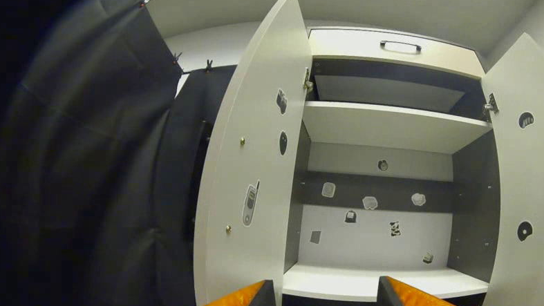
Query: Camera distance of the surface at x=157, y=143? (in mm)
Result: 958 mm
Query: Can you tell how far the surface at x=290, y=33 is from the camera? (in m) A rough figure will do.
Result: 0.36 m
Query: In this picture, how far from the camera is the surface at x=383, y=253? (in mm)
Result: 562 mm
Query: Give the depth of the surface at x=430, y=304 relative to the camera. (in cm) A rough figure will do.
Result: 7 cm
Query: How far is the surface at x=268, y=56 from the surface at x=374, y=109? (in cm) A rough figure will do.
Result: 30 cm
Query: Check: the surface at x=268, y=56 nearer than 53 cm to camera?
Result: yes
